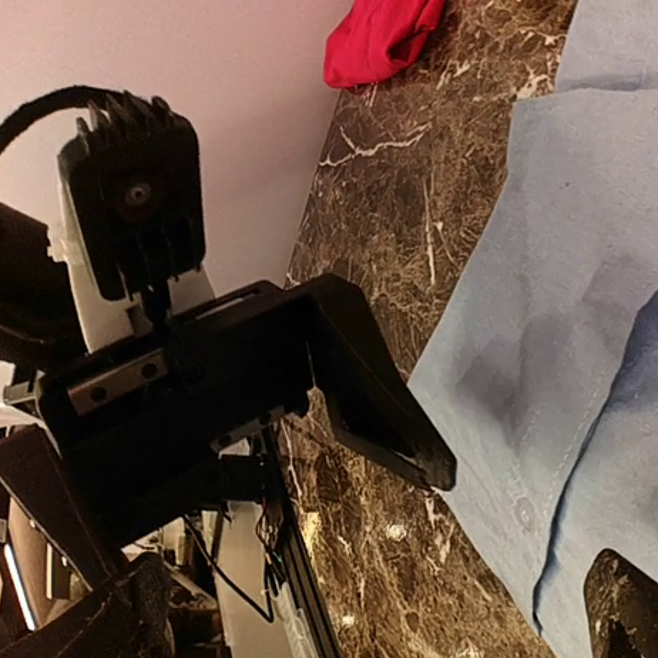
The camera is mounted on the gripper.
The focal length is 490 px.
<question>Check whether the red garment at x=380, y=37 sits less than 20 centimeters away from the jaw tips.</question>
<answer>no</answer>
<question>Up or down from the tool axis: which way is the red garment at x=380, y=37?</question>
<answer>up</answer>
